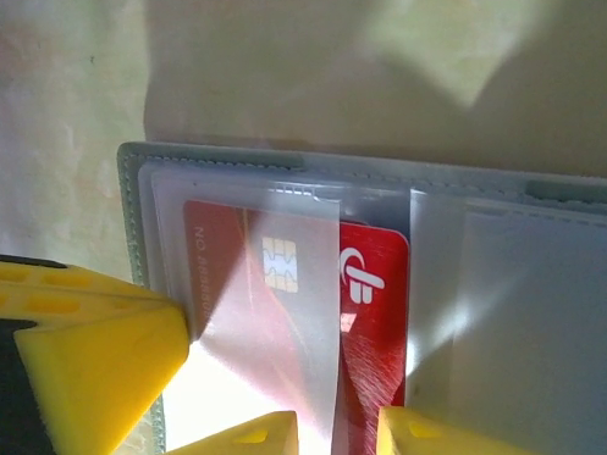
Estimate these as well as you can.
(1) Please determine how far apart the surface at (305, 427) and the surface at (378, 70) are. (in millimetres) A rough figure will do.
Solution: 75 millimetres.
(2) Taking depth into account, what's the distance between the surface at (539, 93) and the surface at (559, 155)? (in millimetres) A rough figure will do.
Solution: 9 millimetres.
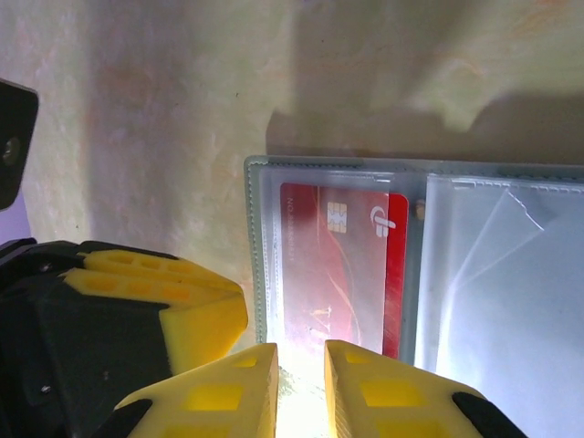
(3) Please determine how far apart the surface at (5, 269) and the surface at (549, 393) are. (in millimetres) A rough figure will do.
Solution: 170 millimetres.
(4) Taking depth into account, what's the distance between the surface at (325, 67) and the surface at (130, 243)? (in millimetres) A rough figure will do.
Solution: 211 millimetres.
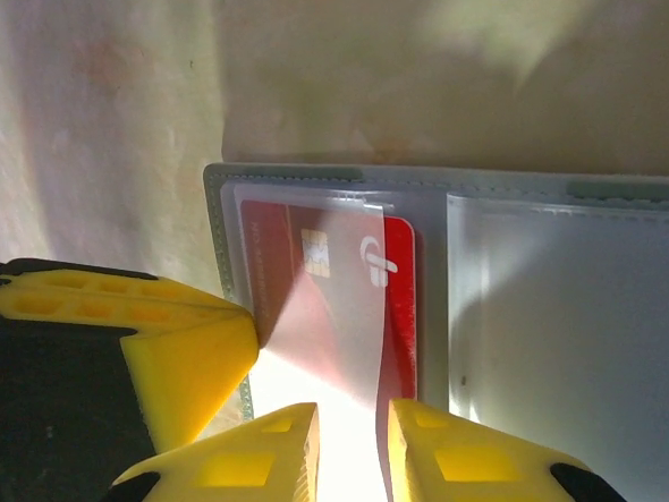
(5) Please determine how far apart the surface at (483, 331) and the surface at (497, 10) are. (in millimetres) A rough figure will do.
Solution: 55 millimetres.
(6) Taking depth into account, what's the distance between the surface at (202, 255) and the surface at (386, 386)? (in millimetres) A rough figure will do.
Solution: 87 millimetres.
